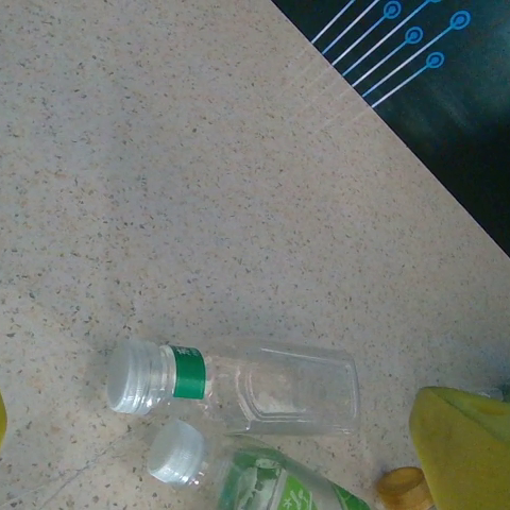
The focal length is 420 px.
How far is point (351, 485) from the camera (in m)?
0.322
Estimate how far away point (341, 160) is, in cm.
45.2
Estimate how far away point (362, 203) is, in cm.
44.7
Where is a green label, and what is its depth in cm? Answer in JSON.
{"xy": [190, 366], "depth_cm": 23.6}
